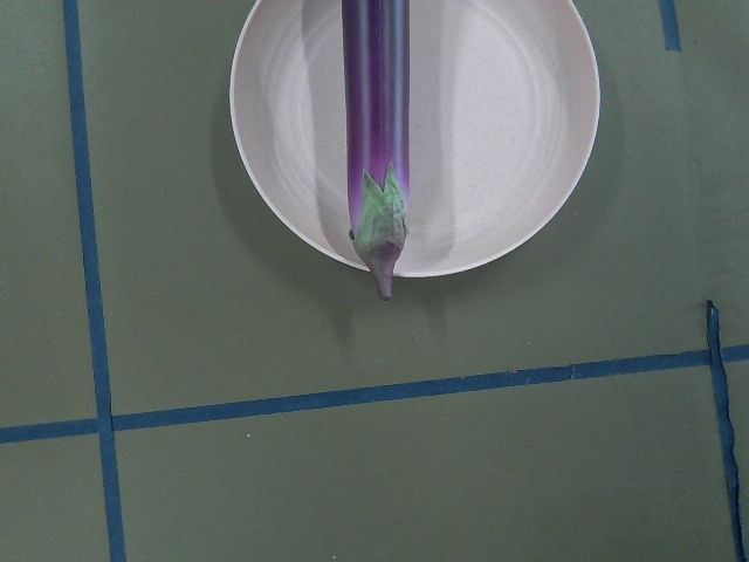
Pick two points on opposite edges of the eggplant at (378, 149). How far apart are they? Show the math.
Actual span ≈ 3.8 cm
Edge pixels: (346, 149), (409, 149)
Span in the image = 409 - 346 = 63 px
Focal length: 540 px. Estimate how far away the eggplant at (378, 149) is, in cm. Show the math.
Depth = focal length · actual span / span in the image = 540 · 3.8 / 63 = 32.6 cm
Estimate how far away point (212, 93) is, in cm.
36.5
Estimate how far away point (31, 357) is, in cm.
35.9
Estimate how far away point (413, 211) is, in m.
0.359
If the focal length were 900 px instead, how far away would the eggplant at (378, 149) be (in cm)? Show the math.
Depth = focal length · actual span / span in the image = 900 · 3.8 / 63 = 54.3 cm
